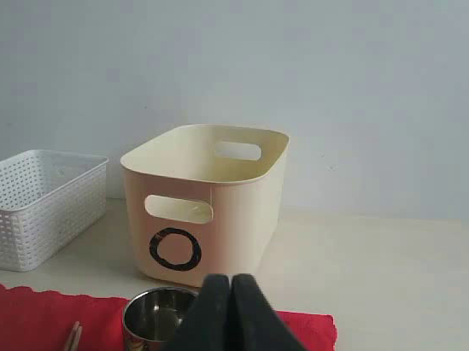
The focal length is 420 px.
1. What tool-frame translation puts the tip on the steel cup at (154,324)? Report lengths in mm. Answer in a sentence.
Head 62 mm to the left, 162 mm down and 198 mm forward.
2. sideways offset the cream bin at (204,200) vs gripper
Report lengths in mm. Tell me briefly.
About 22 mm to the left, I think.
3. remaining gripper advance to the cream bin at (204,200)? Report lengths in mm. Tell me briefly.
About 312 mm, forward only.
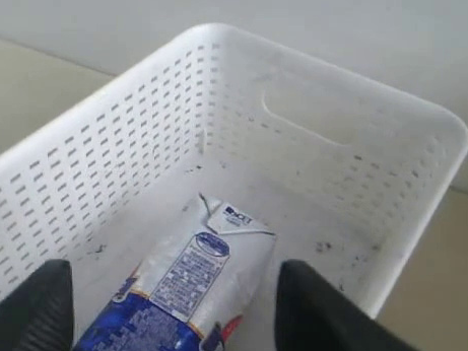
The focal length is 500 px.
4. What tool-frame translation puts the tip on the milk carton at (175,316)? Report lengths in mm. Answer in a sentence.
Head 0 mm to the left, 52 mm down and 59 mm forward.
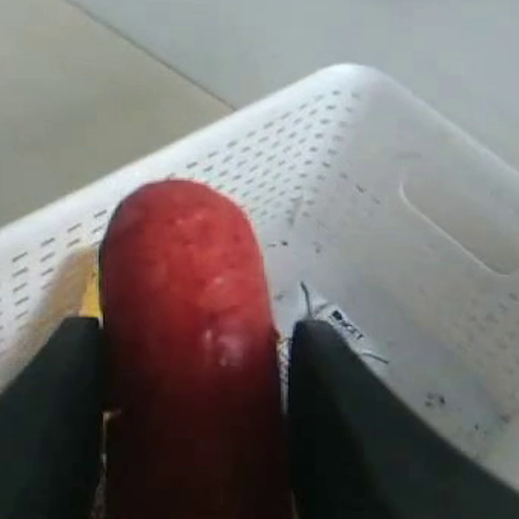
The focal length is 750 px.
5. What tool-frame translation puts the tip on the red sausage at (193,317)? Report lengths in mm. Answer in a sentence.
Head 1 mm to the left, 19 mm up and 14 mm back.
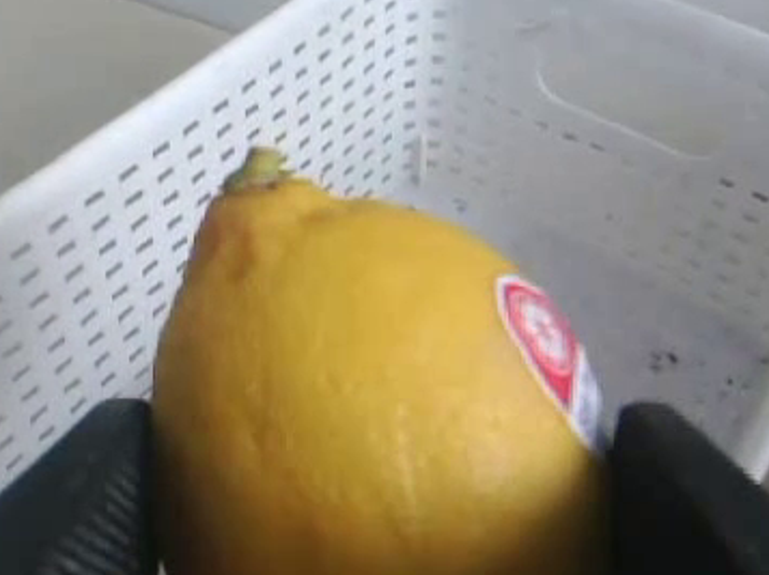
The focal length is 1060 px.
6. What tool-frame translation puts the tip on the lemon at (384,464)? Report lengths in mm. Answer in a sentence.
Head 1 mm to the left, 18 mm up and 22 mm back.
